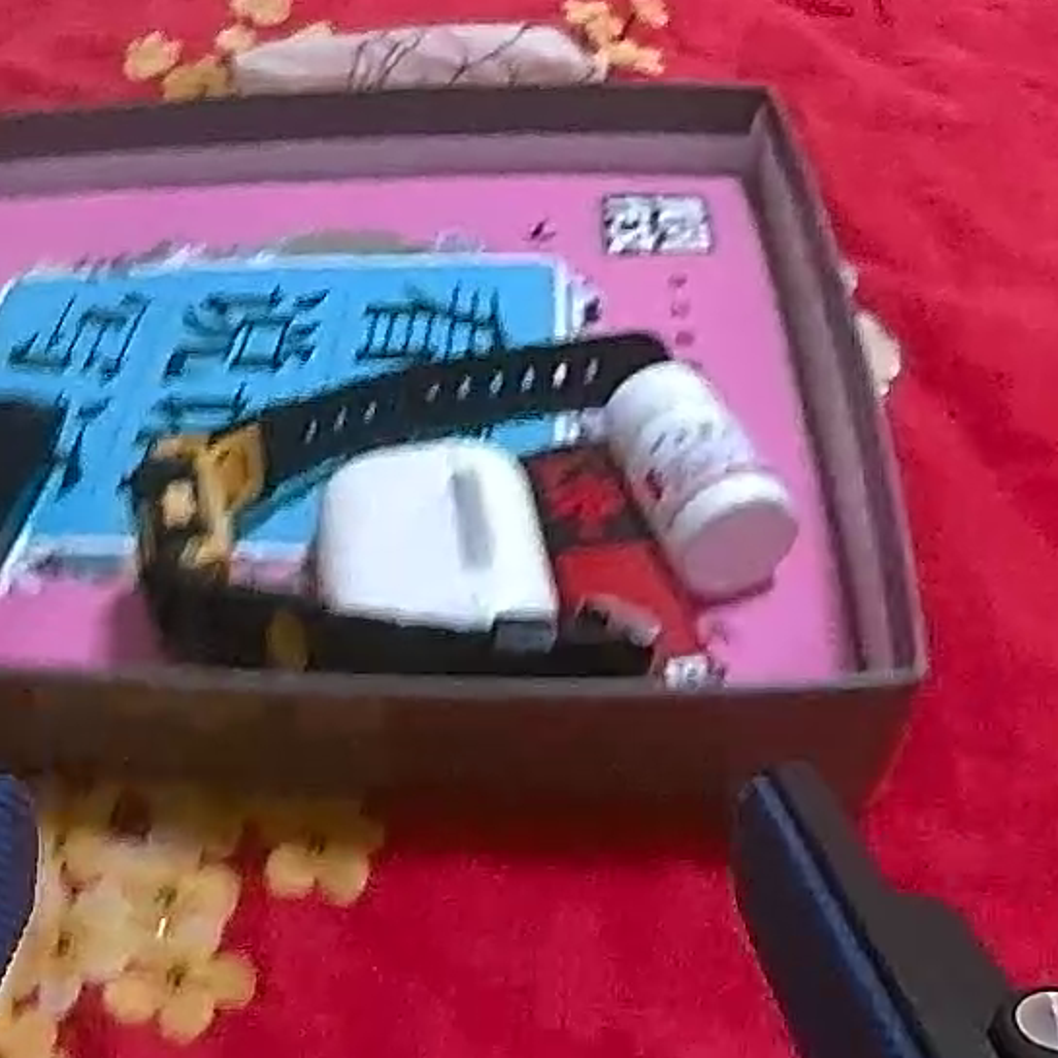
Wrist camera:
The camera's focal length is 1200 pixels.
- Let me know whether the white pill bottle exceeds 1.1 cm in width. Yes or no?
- Yes.
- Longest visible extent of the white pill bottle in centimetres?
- 5.2 cm.
